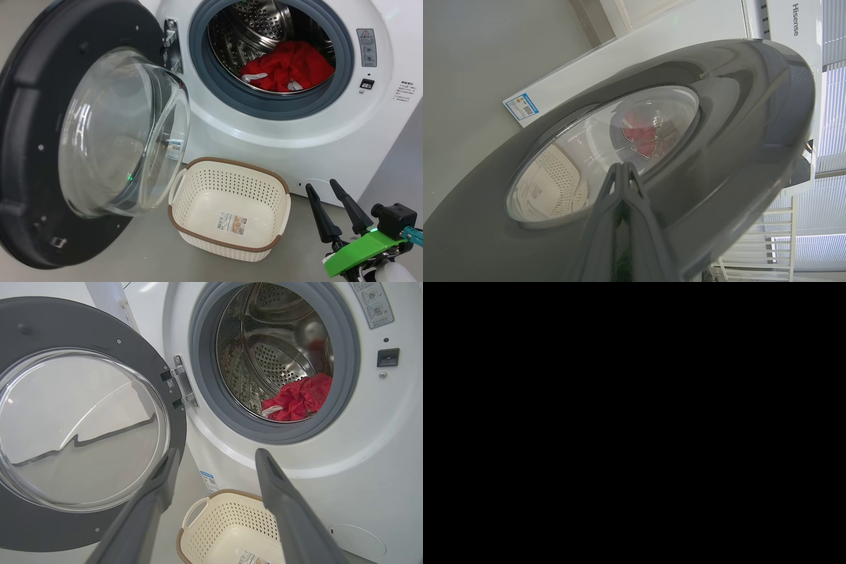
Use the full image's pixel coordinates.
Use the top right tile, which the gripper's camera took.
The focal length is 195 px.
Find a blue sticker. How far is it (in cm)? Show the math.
Position in the image: (521, 107)
Edge pixels: (516, 97), (526, 117)
Apparent span = sqrt((526 - 516)**2 + (117 - 97)**2) = 22 px
True span ~ 6.7 cm
Depth = focal length * true span / apparent span = 195 * 6.7 / 22 = 59.4 cm
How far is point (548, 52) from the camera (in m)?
0.839
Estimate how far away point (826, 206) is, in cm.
149.1
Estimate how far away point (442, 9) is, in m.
0.509
